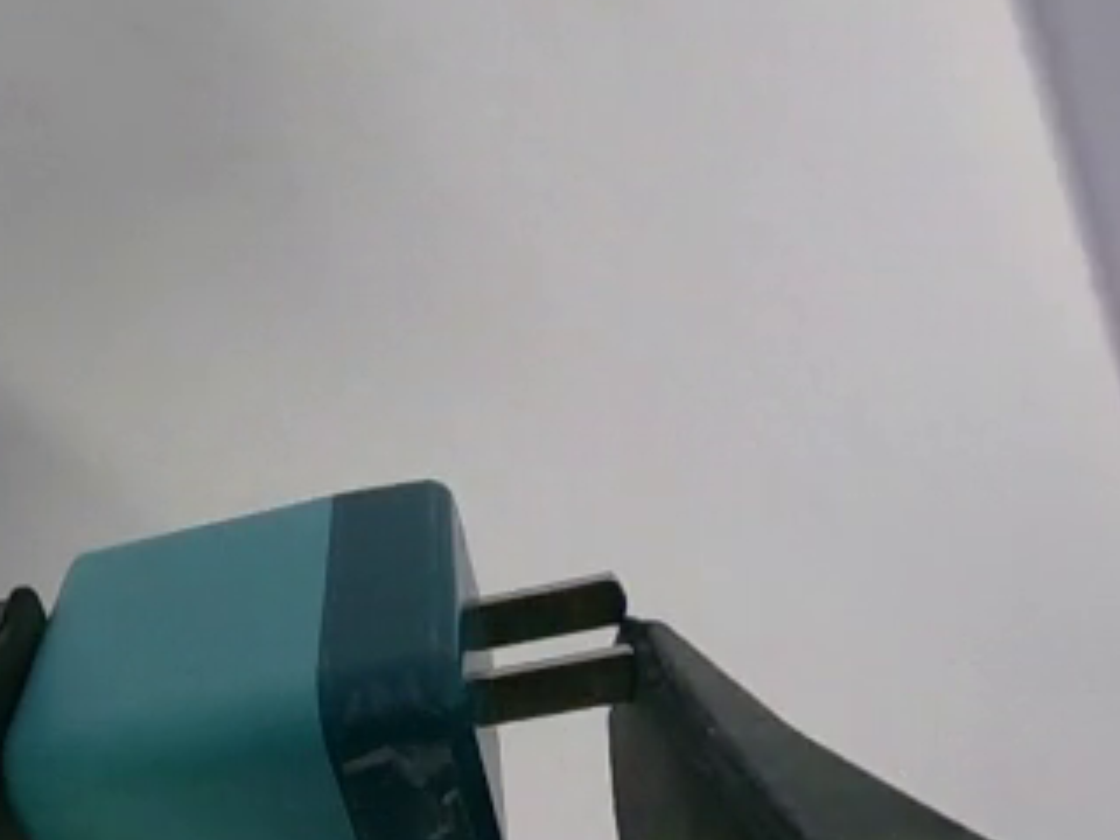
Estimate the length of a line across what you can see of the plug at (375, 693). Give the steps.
Real size ≈ 5.9 cm
Opposite edges: (8, 746), (628, 657)
Size in the image = √((628 - 8)² + (746 - 657)²) = 626 px
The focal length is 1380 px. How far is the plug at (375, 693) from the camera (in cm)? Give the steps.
Distance from the camera = focal length × real size / size in the image = 1380 × 5.9 / 626 = 13.0 cm
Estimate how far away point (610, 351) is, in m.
0.404
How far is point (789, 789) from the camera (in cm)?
9.5
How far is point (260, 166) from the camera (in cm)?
31.2
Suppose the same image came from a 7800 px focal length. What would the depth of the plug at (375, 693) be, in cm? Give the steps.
Distance from the camera = focal length × real size / size in the image = 7800 × 5.9 / 626 = 73.5 cm
